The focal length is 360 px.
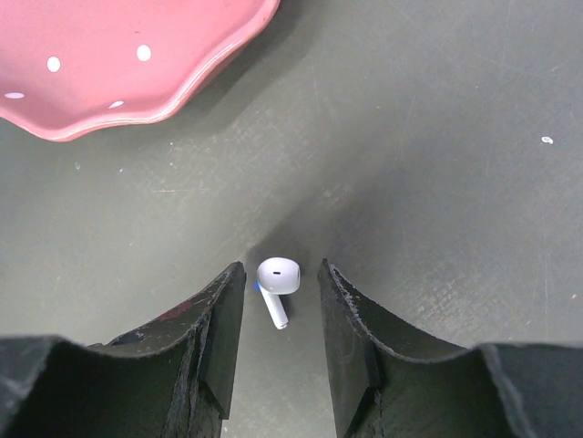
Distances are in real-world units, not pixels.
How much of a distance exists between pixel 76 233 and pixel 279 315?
0.353 feet

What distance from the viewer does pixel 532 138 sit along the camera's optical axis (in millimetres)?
131

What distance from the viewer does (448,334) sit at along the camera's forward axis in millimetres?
146

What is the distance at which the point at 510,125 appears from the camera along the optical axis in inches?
5.20

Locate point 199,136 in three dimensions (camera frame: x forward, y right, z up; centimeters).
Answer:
(15.6, -4.0, 3.7)

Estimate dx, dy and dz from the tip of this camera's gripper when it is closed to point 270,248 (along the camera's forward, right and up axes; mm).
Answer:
(7, -6, 9)

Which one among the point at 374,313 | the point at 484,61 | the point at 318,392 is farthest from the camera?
the point at 318,392

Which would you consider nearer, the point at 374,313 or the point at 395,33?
the point at 374,313

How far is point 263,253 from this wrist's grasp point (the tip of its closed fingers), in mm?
13

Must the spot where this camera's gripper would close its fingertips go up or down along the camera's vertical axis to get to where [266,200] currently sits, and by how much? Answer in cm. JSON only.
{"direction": "up", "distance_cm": 2.9}

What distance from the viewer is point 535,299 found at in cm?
13.8

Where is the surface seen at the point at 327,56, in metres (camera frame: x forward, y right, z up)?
(0.142, 0.014, 0.066)

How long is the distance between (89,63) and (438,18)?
143 millimetres

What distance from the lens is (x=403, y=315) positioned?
14.8cm

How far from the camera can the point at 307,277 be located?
0.154m

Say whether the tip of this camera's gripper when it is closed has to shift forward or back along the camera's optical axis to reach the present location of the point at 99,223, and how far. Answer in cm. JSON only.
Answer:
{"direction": "forward", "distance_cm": 2.2}

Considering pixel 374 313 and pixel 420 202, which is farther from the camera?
pixel 420 202

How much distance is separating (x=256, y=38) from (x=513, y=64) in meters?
0.099

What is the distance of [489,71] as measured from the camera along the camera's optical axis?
13.1cm

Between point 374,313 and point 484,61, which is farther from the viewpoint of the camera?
point 484,61

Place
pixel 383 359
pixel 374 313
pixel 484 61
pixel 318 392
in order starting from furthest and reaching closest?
pixel 318 392 > pixel 484 61 > pixel 374 313 > pixel 383 359

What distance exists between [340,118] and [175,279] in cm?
10.3

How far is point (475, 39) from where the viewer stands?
5.16 inches

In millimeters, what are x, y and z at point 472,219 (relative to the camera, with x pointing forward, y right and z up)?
(139, 71, 1)

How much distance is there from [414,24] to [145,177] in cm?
12.9

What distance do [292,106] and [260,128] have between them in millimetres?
16

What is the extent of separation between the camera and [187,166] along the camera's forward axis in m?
0.158
